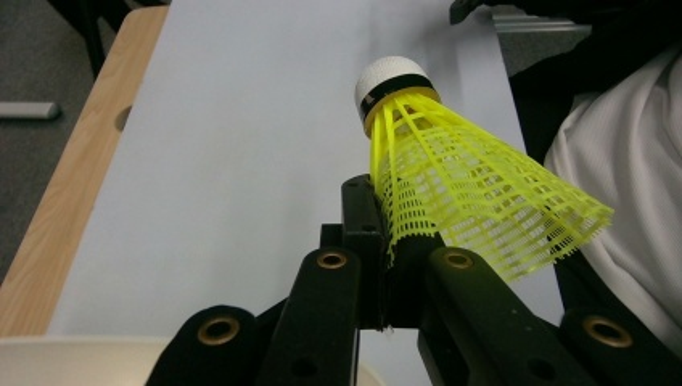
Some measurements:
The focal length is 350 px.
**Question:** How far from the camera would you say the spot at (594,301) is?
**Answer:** approx. 34.7 cm

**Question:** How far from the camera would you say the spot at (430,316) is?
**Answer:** approx. 7.5 cm

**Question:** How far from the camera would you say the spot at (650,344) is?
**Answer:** approx. 5.3 cm

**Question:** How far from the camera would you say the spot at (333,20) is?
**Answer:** approx. 51.8 cm

